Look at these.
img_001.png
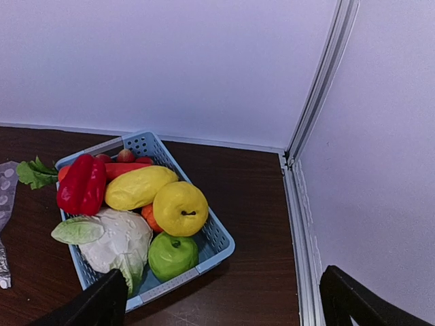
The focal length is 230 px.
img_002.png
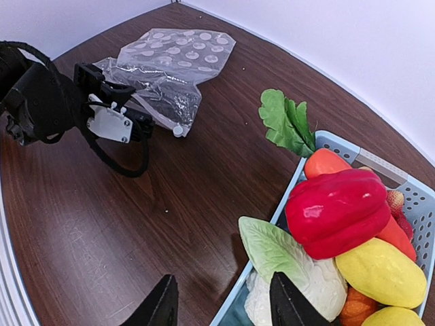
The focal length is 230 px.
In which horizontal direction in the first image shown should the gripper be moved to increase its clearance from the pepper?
right
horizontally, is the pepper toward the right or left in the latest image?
right
